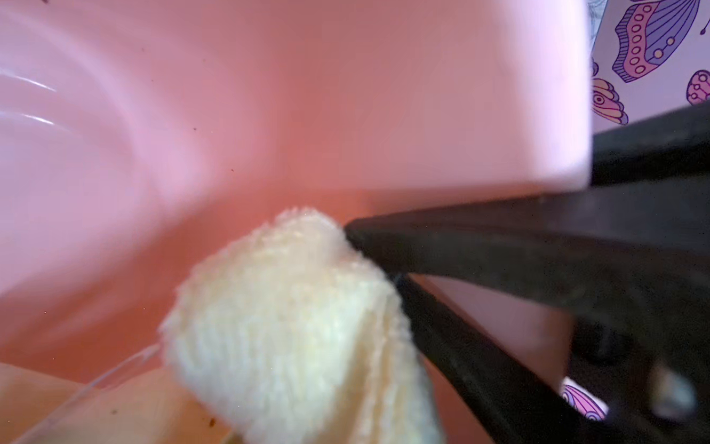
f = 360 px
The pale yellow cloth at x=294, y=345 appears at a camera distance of 57 mm.
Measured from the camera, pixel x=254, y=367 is 57 mm away.
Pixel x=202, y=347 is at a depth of 58 mm.
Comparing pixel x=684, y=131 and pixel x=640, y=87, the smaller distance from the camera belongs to pixel x=684, y=131.
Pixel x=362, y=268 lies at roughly 68 mm from the camera.
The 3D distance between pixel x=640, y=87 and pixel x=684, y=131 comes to 660 mm.
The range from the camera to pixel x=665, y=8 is 463 mm.
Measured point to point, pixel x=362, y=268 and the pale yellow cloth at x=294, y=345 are 18 mm apart.
